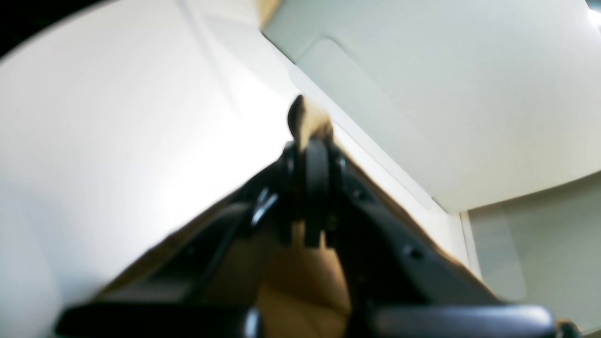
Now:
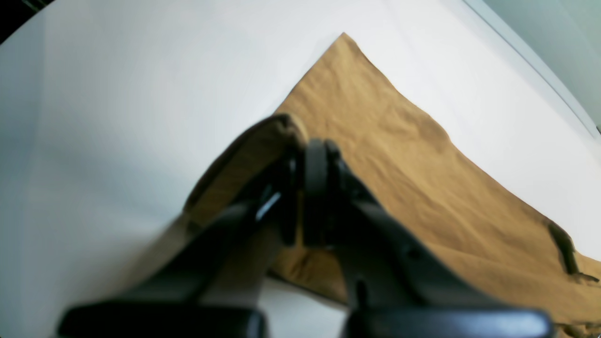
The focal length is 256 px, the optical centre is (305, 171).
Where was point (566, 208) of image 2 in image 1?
hidden
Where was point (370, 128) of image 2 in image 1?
hidden
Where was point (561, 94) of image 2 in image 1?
[401, 181]
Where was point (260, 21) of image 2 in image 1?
[75, 170]
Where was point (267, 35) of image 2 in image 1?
[83, 187]
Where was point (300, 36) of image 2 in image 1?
[130, 180]
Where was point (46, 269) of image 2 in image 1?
out of view
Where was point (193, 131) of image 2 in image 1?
out of view
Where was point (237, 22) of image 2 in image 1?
[39, 178]
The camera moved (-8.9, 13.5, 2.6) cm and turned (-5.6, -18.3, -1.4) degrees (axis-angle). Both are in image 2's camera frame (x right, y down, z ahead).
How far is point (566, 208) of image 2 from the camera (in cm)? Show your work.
Same point in image 1: hidden, so can't triangulate
Estimated depth ≈ 38.8 cm
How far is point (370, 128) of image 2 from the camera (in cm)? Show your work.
Same point in image 1: hidden, so can't triangulate
Estimated depth ≈ 29.1 cm
